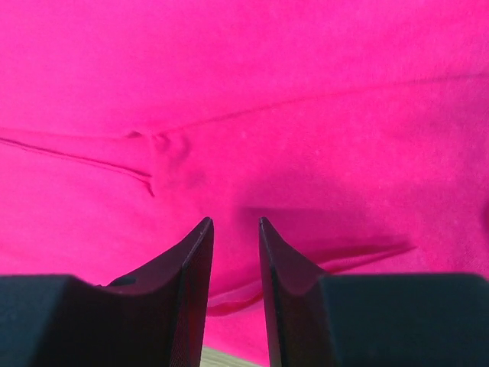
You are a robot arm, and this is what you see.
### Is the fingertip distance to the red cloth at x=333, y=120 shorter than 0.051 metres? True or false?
false

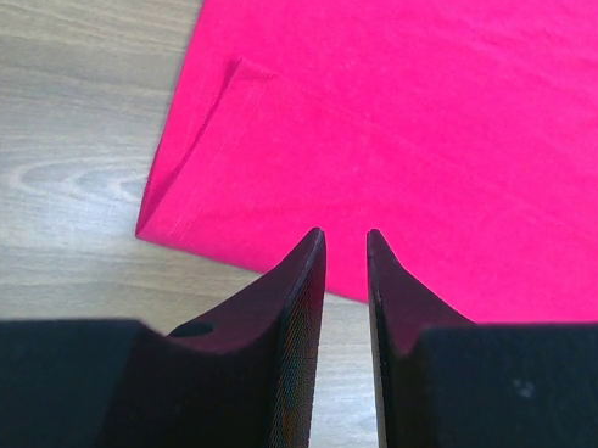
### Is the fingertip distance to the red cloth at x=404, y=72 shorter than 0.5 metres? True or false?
true

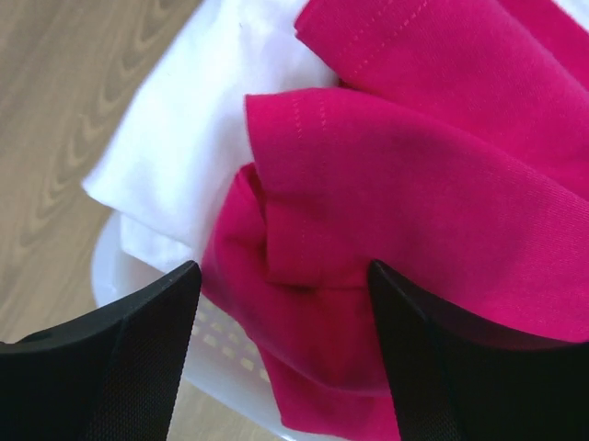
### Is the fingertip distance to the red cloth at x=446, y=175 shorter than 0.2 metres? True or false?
true

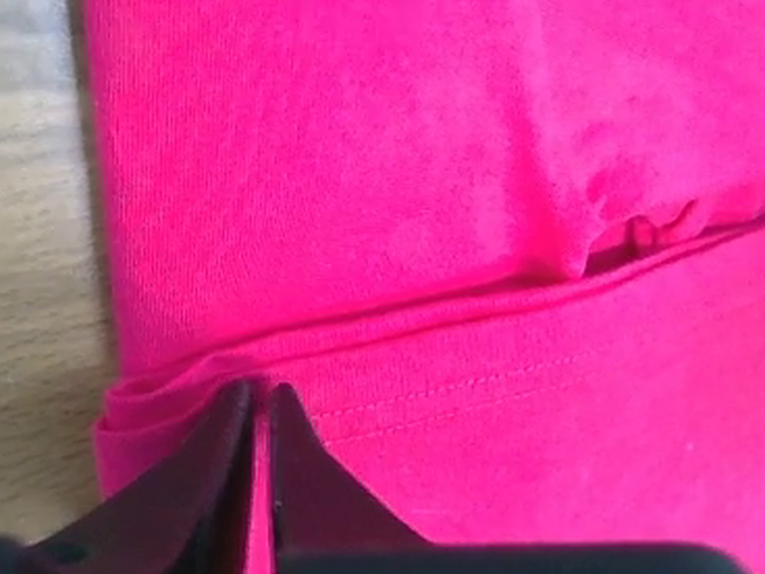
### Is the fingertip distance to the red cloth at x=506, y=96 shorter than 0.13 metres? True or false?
true

